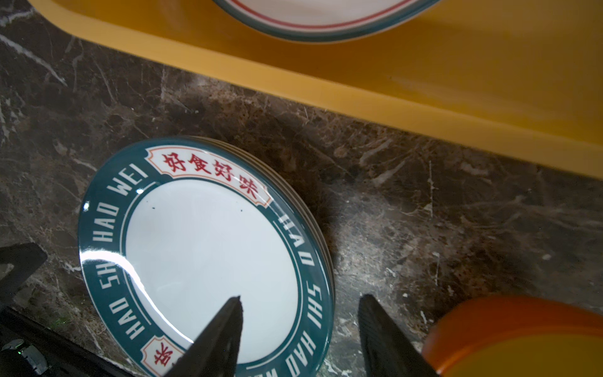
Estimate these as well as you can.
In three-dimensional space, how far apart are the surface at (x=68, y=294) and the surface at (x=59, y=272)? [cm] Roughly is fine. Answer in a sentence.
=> My estimate is 3 centimeters.
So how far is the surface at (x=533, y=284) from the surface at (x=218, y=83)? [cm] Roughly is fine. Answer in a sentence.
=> My estimate is 24 centimeters.
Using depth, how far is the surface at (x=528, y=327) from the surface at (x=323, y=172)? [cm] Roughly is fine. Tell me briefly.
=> Looks like 12 centimeters.
